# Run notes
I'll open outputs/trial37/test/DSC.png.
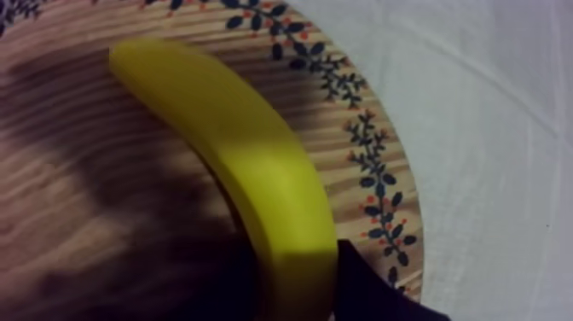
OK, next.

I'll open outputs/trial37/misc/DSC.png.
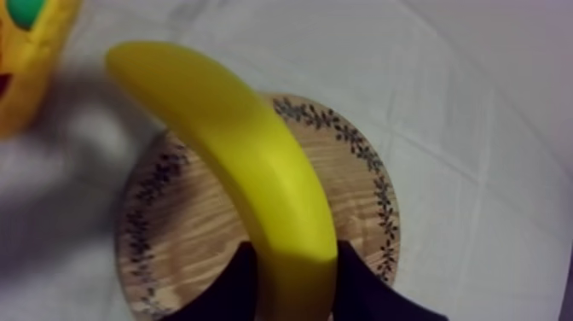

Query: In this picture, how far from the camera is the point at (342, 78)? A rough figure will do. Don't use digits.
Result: forty-two centimetres
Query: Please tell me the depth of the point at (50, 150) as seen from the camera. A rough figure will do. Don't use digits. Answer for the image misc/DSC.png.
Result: twenty-six centimetres
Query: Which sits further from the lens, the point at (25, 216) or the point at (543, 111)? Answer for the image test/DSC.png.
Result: the point at (543, 111)
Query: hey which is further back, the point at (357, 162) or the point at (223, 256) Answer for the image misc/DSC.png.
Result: the point at (357, 162)
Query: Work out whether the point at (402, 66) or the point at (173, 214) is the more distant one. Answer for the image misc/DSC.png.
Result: the point at (402, 66)
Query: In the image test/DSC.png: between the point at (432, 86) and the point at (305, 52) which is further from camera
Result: the point at (432, 86)
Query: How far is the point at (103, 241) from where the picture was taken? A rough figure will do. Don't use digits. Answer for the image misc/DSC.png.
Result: twenty-eight centimetres
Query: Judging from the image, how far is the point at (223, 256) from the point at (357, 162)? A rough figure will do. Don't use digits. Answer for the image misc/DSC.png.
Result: nineteen centimetres
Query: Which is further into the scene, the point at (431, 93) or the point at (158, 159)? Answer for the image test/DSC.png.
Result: the point at (431, 93)
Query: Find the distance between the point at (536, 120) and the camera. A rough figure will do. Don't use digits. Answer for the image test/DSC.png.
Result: twenty-three centimetres
